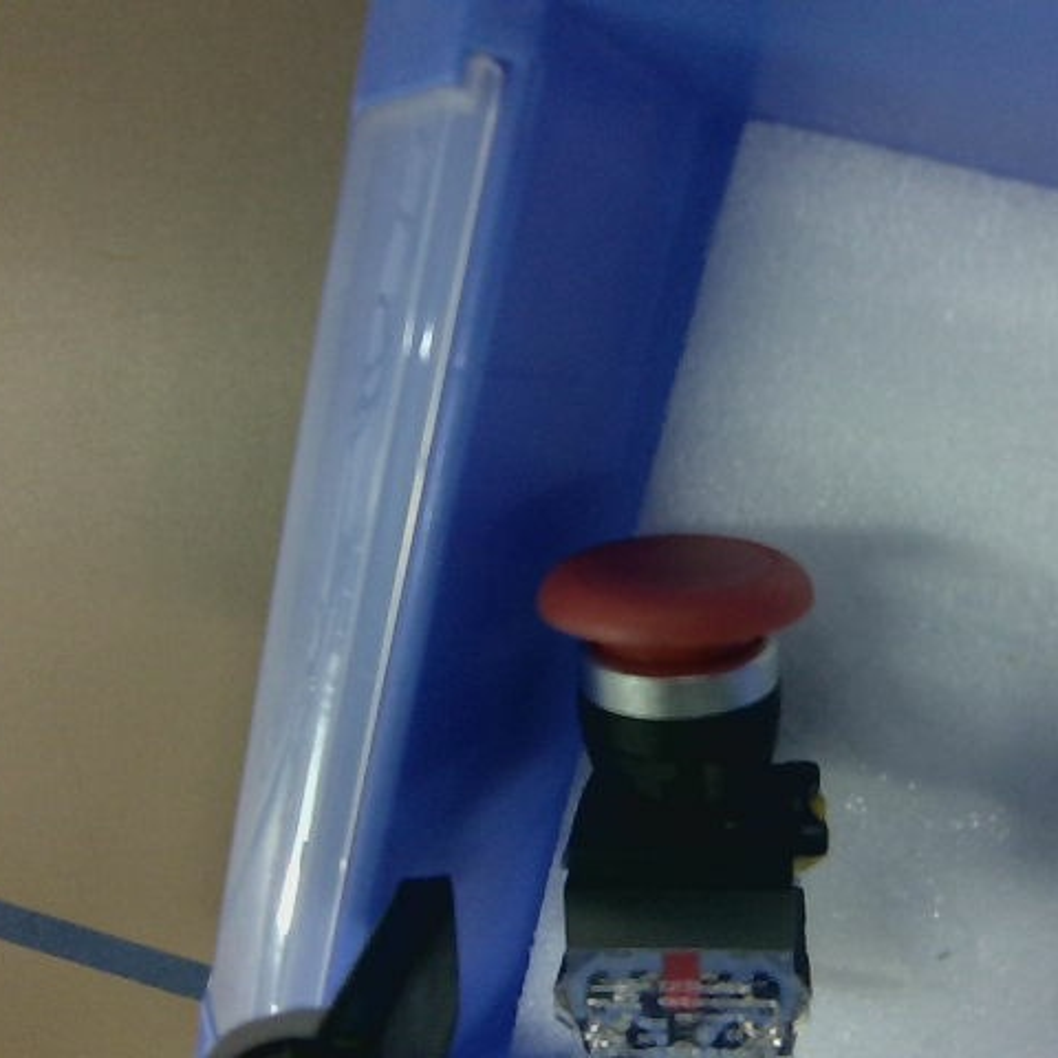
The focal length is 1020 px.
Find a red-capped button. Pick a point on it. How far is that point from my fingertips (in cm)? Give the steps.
Where the fingertips would meet: at (759, 899), depth ≈ 16.0 cm
Red-capped button: at (686, 605), depth ≈ 13.5 cm
Forward = object depth − fingertip depth = 13.5 − 16.0 = -2.5 cm
Right of the fingertips ≈ -1.2 cm
Down from the fingertips ≈ -4.8 cm
Straight-line distance = √(forward² + right² + down²) = √((-2.5)² + (-1.2)² + (-4.8)²) = 5.5 cm
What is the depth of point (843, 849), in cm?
17.8
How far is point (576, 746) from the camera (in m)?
0.181
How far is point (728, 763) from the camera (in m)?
0.142
